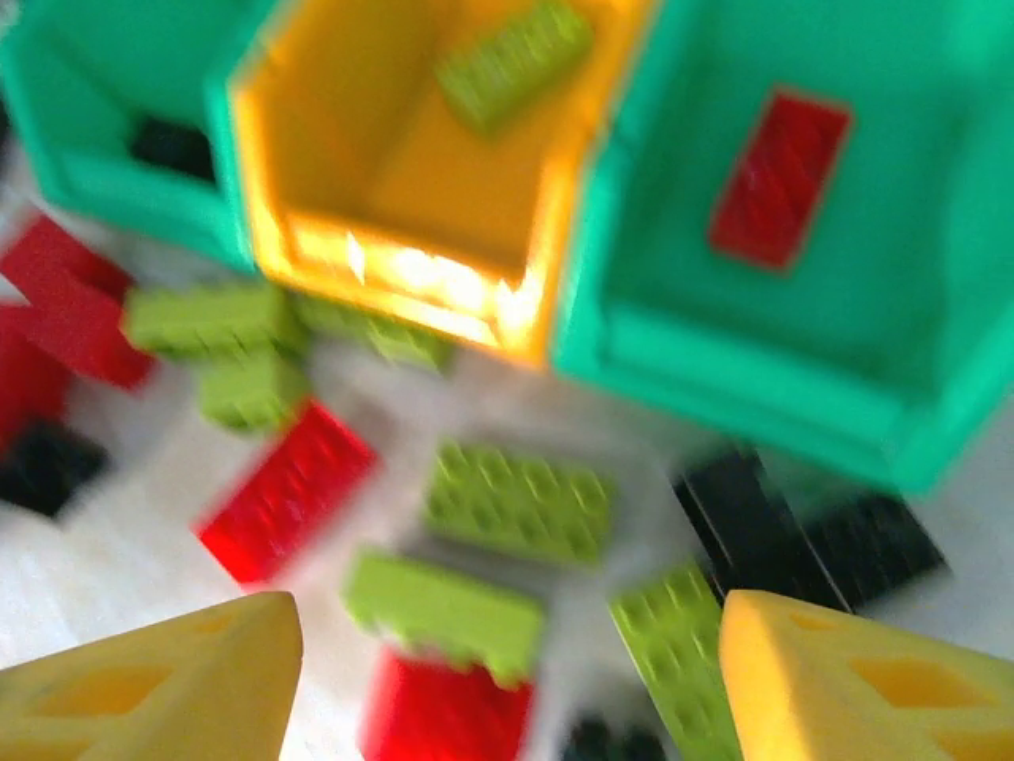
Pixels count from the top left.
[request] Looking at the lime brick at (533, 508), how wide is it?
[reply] Roughly 1.3 inches.
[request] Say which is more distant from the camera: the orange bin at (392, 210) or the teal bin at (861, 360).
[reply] The orange bin is further.
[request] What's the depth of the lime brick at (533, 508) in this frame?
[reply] Roughly 8.2 inches.
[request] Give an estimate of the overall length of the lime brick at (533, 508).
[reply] That's around 2.4 inches.
